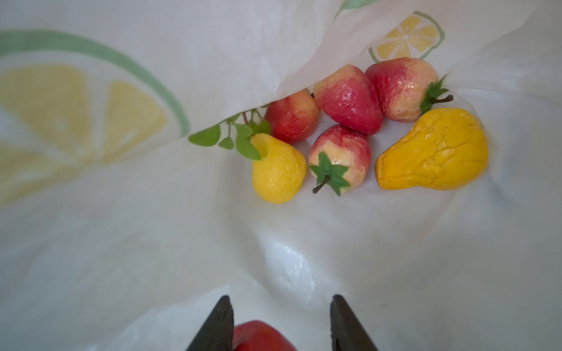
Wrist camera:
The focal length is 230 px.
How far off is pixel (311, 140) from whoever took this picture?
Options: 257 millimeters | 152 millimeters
257 millimeters
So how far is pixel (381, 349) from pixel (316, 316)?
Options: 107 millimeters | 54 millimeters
54 millimeters
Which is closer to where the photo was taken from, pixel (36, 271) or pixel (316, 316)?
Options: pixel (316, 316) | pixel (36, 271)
pixel (316, 316)
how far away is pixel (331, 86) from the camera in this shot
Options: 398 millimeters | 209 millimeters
209 millimeters
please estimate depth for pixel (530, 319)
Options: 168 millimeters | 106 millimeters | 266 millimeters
168 millimeters
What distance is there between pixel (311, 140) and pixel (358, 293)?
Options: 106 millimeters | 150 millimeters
150 millimeters
